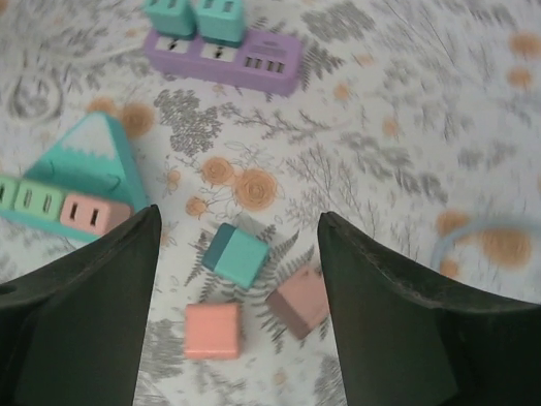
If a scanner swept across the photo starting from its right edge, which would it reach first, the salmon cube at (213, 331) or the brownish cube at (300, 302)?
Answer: the brownish cube
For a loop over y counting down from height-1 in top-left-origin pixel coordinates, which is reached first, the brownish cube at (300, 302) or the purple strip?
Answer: the brownish cube
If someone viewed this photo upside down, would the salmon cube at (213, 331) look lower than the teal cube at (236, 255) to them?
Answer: no
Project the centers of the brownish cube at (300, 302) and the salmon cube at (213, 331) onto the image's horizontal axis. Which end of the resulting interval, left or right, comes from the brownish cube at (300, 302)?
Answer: right
